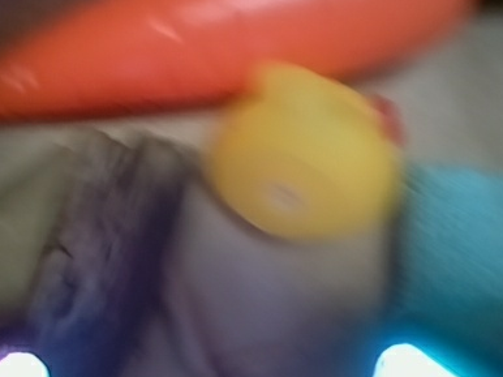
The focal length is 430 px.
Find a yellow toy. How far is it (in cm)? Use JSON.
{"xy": [305, 153], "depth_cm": 6.4}
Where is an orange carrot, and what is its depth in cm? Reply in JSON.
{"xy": [219, 4], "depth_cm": 6.4}
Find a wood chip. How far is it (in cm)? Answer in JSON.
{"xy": [95, 264], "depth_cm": 7.7}
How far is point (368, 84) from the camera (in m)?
0.087
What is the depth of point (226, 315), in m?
0.085
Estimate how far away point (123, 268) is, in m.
0.078
